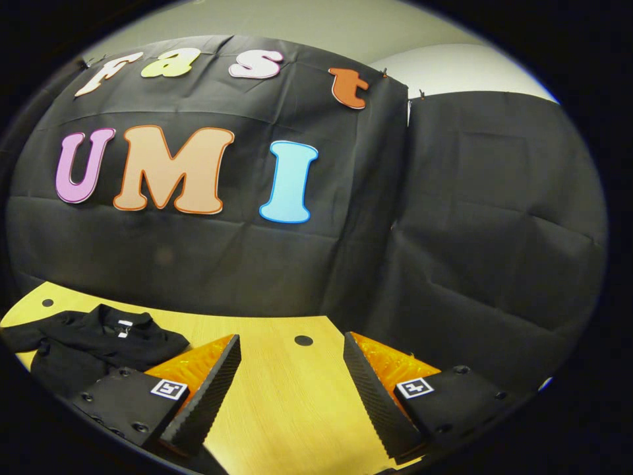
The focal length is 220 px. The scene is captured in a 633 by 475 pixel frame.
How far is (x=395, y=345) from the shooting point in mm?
779

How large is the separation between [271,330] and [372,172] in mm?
720

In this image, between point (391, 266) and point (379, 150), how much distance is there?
1.807ft

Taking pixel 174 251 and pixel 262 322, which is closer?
pixel 174 251

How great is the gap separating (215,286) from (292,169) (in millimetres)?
468

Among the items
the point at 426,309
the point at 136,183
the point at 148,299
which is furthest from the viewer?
the point at 426,309

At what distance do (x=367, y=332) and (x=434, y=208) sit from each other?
2.288 feet

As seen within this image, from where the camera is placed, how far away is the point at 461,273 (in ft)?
2.096

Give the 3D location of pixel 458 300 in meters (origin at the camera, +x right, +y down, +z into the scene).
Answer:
(0.508, 0.228, 0.616)

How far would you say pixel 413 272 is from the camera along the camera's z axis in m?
0.820

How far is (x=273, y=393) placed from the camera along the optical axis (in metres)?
0.294

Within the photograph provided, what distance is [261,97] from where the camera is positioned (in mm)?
575

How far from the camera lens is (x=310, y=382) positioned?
1.147ft

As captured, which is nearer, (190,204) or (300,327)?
(190,204)

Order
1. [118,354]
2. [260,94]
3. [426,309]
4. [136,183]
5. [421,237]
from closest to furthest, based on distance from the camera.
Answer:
[118,354], [136,183], [260,94], [426,309], [421,237]

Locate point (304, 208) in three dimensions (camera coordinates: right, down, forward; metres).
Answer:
(-0.036, -0.106, 0.679)

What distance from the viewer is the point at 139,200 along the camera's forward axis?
45.0 cm

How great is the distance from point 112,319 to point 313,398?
0.532 m

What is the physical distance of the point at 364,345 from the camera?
0.115 m

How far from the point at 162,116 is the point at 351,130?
2.185 feet

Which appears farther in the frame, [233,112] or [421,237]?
[421,237]

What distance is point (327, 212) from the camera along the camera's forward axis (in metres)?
0.713

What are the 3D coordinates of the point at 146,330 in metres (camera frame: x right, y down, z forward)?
(-0.385, 0.233, 0.339)
